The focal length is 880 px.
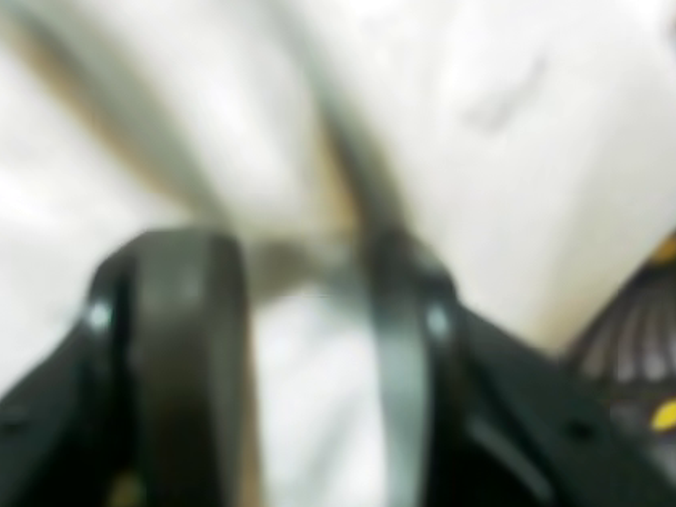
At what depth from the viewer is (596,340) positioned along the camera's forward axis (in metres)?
0.143

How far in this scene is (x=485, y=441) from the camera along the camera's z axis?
8.4 centimetres

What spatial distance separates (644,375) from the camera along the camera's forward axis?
140 mm

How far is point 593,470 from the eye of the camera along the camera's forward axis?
0.075m
